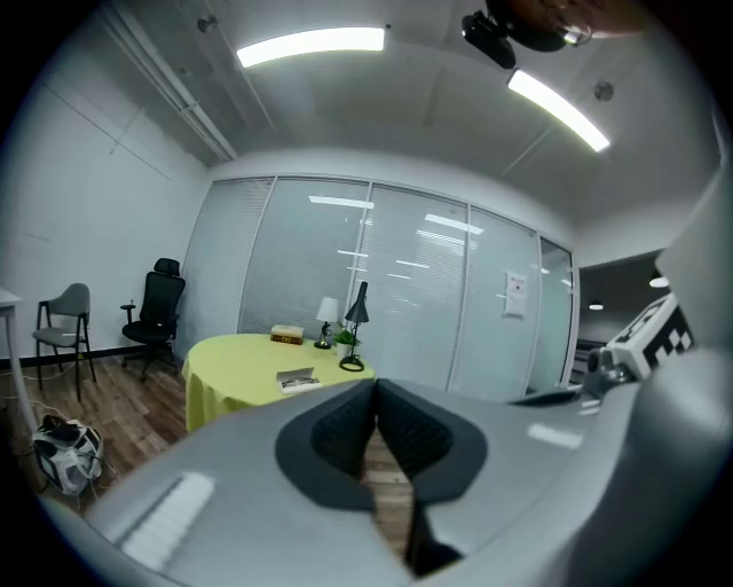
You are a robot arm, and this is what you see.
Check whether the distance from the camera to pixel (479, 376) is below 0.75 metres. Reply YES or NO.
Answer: NO
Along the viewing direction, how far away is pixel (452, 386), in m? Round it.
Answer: roughly 1.5 metres
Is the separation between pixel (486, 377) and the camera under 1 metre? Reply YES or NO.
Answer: NO
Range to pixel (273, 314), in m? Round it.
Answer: roughly 1.5 metres
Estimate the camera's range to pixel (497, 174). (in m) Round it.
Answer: roughly 1.8 metres
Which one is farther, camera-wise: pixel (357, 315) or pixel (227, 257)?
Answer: pixel (227, 257)
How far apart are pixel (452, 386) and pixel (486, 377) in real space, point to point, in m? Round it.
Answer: roughly 0.4 metres
